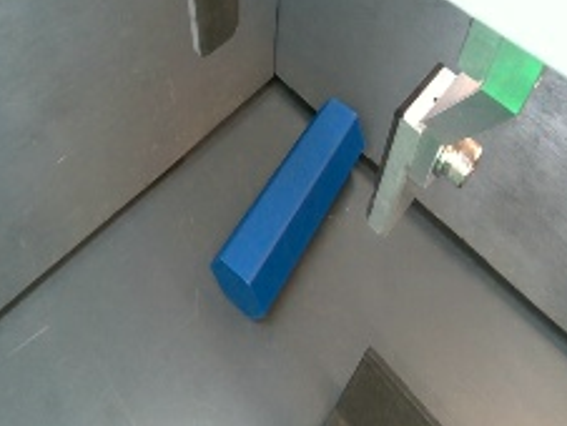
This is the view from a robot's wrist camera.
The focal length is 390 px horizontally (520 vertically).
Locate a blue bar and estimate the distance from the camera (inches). (x=289, y=209), 11.3 inches
